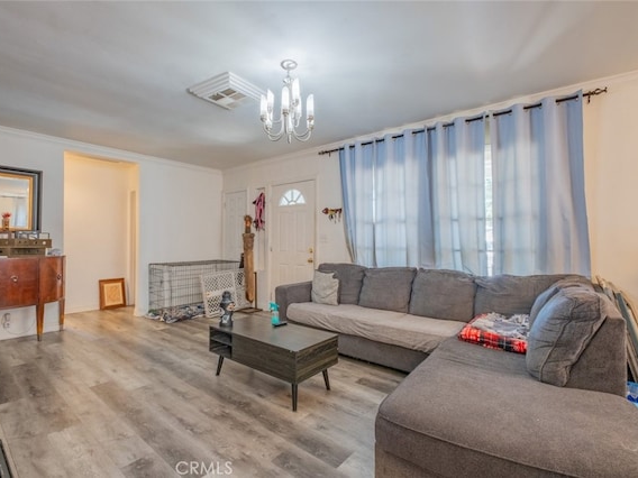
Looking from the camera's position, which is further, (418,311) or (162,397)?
(418,311)

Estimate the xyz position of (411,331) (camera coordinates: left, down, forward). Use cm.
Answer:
(-77, 78, 275)

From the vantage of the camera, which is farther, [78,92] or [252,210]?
[252,210]

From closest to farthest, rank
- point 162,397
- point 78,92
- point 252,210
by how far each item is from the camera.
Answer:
point 162,397 < point 78,92 < point 252,210

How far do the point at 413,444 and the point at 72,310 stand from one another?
18.2ft

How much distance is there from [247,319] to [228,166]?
11.7 ft

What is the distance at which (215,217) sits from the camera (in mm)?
6044

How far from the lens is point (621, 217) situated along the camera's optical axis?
9.02 feet

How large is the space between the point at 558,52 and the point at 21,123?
522 cm

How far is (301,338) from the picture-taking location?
2.50 metres

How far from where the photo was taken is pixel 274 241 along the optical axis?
205 inches

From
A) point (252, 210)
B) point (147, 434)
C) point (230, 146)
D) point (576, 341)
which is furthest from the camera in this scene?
point (252, 210)

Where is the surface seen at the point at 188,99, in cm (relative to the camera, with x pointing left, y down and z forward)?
(122, -130, 297)

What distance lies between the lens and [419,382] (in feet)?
5.44

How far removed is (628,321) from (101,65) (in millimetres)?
4368

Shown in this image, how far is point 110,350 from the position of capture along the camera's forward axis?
3313 mm

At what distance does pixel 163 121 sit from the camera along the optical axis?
353 cm

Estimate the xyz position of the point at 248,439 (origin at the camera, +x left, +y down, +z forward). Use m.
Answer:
(0.42, 1.19, 1.92)

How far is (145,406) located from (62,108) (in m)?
2.96

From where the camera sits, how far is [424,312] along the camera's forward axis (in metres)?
3.21

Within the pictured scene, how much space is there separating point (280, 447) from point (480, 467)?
43.2 inches

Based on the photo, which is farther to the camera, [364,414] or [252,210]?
[252,210]

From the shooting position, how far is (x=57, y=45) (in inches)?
84.3
